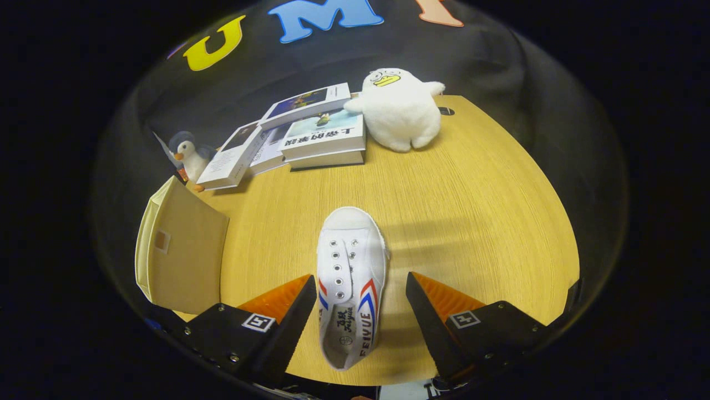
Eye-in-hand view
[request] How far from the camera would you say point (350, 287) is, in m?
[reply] 0.18 m
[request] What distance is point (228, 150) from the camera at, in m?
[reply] 0.40 m
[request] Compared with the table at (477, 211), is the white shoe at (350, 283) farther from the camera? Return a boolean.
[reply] false
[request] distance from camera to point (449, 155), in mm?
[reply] 314 mm
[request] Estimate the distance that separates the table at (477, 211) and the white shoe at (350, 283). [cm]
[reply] 22 cm
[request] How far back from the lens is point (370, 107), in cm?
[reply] 29 cm
